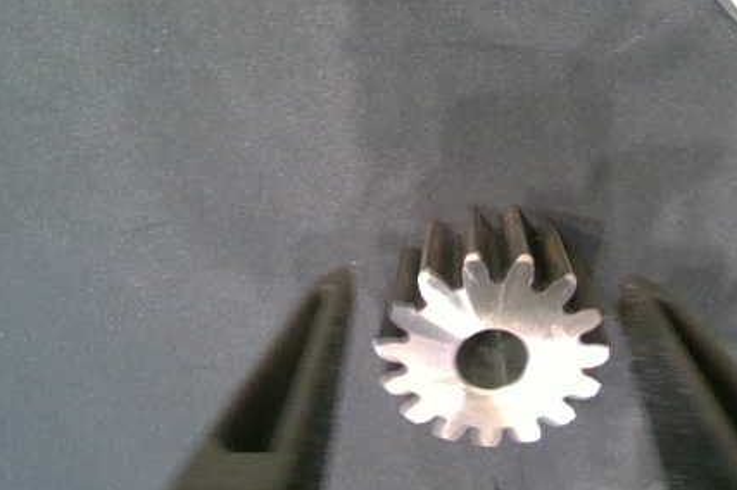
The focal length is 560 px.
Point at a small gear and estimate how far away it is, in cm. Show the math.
Position in the image: (494, 356)
Edge pixels: (428, 229), (537, 437)
Size in pixels = √((537 - 428)² + (437 - 229)²) = 235 px
Physical size ≈ 5.6 cm
Distance = focal length · physical size / size in pixels = 560 · 5.6 / 235 = 13.3 cm
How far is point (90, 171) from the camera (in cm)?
13.5
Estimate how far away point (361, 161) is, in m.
0.133
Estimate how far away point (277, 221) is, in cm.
14.1
